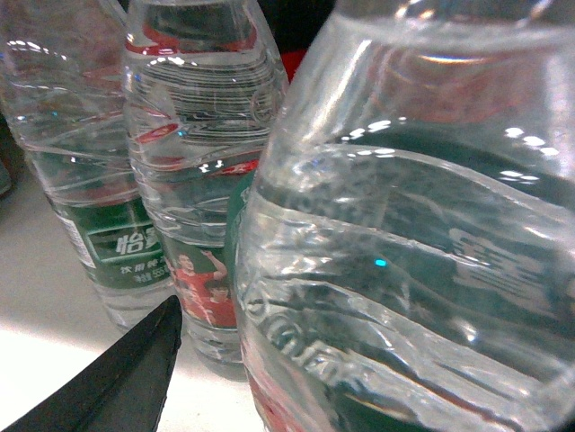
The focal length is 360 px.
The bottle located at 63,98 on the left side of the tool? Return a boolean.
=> true
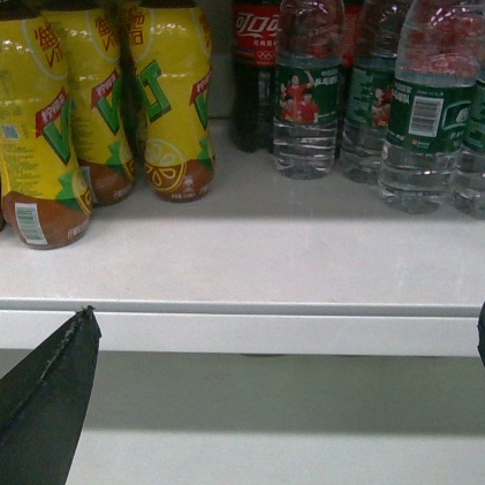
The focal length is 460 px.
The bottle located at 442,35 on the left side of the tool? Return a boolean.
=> false
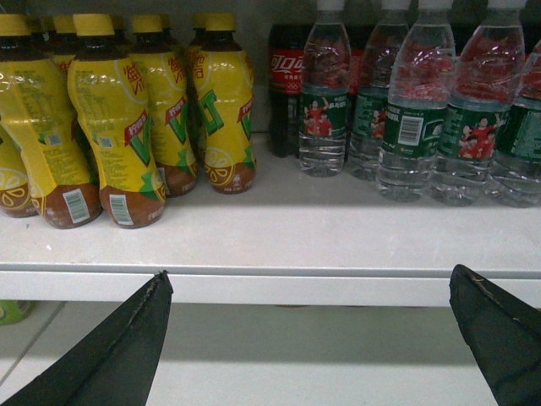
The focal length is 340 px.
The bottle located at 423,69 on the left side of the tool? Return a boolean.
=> false
